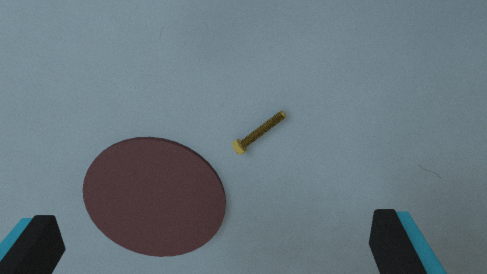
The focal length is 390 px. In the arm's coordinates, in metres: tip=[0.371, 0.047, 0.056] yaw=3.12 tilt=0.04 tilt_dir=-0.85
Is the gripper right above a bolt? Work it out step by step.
Bolt: at (257, 133)
Where the gripper would land: (237, 100)
Gap right in the picture ~ 0.012 m
Gap up in the picture ~ -0.020 m
Picture right, in the arm's axes = (cos(yaw), sin(yaw)) = (cos(3.12), sin(3.12)) = (-1.000, 0.022)
Picture up, in the arm's axes = (-sin(yaw), cos(yaw)) = (-0.022, -1.000)
Move = gap right * picture right + gap up * picture up = 0.012 * (-1.000, 0.022) + (-0.020) * (-0.022, -1.000) = (-0.012, 0.020) m
Goal = tip + move = (0.371, 0.047) + (-0.012, 0.020) = (0.359, 0.067) m
Distance to move = sqrt((-0.012)**2 + 0.020**2) = 0.023 m
Lined up (within 0.02 m)? 0.023 >= 0.02, so no
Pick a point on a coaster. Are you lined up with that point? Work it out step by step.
Coaster: at (154, 196)
Where the gripper would land: (237, 100)
Gap right in the picture ~ -0.059 m
Gap up in the picture ~ -0.070 m
Picture right, in the arm's axes = (cos(yaw), sin(yaw)) = (cos(3.12), sin(3.12)) = (-1.000, 0.022)
Picture up, in the arm's axes = (-sin(yaw), cos(yaw)) = (-0.022, -1.000)
Move = gap right * picture right + gap up * picture up = -0.059 * (-1.000, 0.022) + (-0.070) * (-0.022, -1.000) = (0.061, 0.069) m
Goal = tip + move = (0.371, 0.047) + (0.061, 0.069) = (0.432, 0.116) m
Distance to move = sqrt(0.061**2 + 0.069**2) = 0.092 m
Lined up (within 0.02 m)? 0.092 >= 0.02, so no
